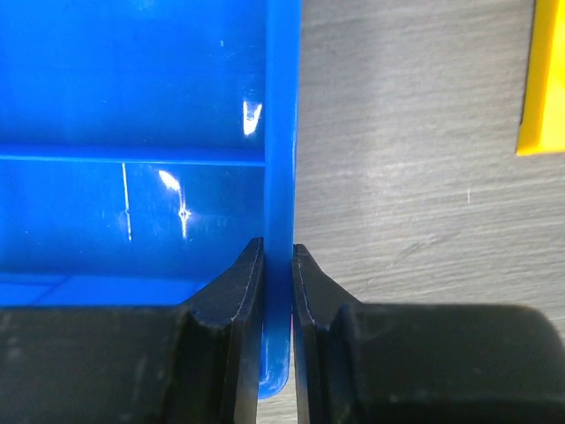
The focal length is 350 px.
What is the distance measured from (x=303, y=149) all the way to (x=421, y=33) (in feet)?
0.302

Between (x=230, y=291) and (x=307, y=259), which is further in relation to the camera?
(x=307, y=259)

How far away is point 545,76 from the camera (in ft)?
0.608

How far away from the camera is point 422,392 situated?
2.9 cm

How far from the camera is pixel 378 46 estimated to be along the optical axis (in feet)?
0.633

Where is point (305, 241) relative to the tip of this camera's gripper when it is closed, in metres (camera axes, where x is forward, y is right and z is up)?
(0.070, 0.017, -0.001)

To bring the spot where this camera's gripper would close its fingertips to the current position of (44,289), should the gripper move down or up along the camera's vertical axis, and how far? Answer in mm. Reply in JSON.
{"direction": "down", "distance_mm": 28}

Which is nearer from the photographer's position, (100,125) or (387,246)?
(100,125)

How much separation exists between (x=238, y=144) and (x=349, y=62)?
7.8cm

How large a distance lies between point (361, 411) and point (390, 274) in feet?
0.666

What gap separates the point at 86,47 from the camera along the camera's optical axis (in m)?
0.187

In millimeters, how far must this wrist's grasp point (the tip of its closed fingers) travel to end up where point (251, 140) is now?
74

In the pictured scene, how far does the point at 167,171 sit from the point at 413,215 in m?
0.152

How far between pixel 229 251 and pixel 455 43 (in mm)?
177

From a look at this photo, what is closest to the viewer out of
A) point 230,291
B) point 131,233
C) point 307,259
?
point 230,291

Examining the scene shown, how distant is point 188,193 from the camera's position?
204mm

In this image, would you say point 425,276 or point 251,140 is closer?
point 251,140

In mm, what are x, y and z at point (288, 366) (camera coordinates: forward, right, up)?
(130, 2, -58)

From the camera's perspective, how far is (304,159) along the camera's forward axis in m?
0.208

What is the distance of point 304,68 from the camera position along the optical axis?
19.5cm

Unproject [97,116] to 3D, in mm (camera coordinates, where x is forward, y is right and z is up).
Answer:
(197, -107, 55)

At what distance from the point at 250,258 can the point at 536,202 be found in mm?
195

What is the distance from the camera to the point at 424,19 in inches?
7.47

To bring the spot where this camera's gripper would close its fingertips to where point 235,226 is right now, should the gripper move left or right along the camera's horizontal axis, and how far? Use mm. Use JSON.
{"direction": "left", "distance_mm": 26}

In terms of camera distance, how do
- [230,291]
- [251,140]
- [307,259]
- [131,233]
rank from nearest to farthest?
1. [230,291]
2. [307,259]
3. [251,140]
4. [131,233]

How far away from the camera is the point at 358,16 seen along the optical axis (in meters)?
0.189

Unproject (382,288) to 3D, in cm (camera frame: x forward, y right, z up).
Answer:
(22.8, 6.5, -5.1)
